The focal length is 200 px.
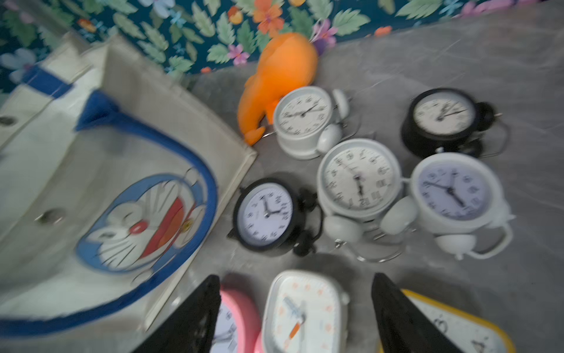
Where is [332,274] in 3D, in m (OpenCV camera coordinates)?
(0.056, 0.126, 0.260)

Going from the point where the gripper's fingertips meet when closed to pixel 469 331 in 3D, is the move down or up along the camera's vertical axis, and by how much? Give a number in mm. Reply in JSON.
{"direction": "down", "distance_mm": 75}

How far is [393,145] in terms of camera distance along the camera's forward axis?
298 millimetres

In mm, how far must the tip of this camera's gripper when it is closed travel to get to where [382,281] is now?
44

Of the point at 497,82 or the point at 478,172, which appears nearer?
the point at 478,172

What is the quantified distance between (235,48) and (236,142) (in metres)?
0.341

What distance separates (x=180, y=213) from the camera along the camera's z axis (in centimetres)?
25.5

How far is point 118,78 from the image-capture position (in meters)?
0.193

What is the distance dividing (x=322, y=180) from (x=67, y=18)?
2.860ft

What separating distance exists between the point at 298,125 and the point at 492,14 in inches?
15.19

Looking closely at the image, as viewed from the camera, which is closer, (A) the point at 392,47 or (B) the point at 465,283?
(B) the point at 465,283

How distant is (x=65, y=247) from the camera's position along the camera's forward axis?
0.182 meters

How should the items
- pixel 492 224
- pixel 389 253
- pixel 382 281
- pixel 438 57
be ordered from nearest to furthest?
pixel 382 281 → pixel 492 224 → pixel 389 253 → pixel 438 57

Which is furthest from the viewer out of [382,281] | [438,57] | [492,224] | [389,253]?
[438,57]

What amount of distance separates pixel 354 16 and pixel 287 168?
1.086 ft

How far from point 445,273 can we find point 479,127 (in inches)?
6.24

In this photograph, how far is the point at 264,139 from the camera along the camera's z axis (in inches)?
15.66

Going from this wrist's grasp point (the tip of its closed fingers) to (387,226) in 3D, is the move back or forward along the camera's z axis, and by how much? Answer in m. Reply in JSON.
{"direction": "forward", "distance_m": 0.114}

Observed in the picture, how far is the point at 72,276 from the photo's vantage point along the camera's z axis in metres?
0.199

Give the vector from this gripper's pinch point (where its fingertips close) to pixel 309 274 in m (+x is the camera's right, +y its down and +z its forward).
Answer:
(0.023, 0.061, 0.137)

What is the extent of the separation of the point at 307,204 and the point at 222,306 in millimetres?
174

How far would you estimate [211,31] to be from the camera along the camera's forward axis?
51.6 centimetres

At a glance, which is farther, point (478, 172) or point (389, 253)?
point (389, 253)

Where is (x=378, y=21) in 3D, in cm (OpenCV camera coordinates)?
(18.2, -28.8, 40.6)

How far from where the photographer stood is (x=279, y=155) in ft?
1.214

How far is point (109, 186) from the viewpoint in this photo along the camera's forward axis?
19.1 cm

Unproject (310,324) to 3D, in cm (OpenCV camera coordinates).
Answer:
(2.2, 15.5, 21.4)
